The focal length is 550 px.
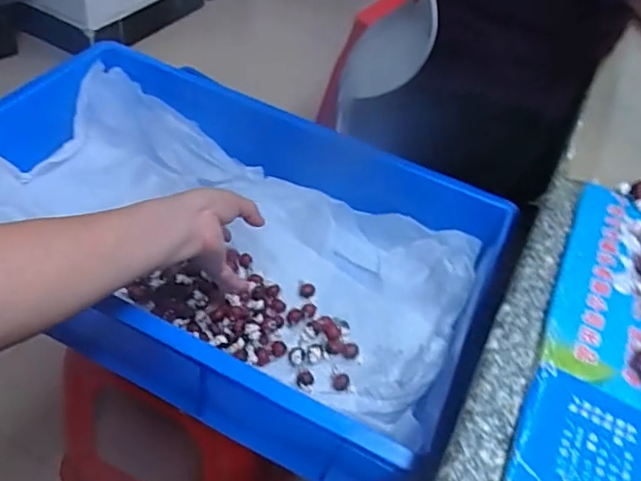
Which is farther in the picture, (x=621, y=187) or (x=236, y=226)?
(x=236, y=226)

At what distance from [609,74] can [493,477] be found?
59.9cm

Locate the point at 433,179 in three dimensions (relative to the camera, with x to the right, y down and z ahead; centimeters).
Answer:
(15.1, -8.2, 75.8)

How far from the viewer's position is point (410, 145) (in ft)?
2.94

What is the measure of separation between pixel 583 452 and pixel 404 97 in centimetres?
59.5

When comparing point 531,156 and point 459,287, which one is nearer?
point 459,287

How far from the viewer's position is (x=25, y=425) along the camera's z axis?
1.04 m

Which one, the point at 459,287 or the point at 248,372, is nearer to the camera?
the point at 248,372

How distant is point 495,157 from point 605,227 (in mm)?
366

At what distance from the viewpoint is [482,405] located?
1.261 ft

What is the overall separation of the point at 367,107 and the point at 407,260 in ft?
0.84

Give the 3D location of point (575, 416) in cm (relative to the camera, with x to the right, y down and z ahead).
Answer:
(17.0, 11.8, 38.0)

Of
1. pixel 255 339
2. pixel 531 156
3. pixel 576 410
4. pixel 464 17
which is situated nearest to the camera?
pixel 576 410

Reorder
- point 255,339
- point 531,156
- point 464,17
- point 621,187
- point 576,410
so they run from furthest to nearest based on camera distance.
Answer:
point 531,156 → point 464,17 → point 255,339 → point 621,187 → point 576,410

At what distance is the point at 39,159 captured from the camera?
78.0cm

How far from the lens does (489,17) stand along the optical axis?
74.7 centimetres

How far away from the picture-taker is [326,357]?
2.178 ft

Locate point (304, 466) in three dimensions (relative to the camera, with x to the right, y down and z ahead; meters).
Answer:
(-0.017, 0.235, 0.570)

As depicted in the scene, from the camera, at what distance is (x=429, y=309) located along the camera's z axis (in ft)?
2.38

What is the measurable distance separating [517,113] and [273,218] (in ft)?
1.28

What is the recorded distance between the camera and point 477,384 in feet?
1.31

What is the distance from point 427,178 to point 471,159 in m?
0.16

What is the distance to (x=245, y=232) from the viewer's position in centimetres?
79.7
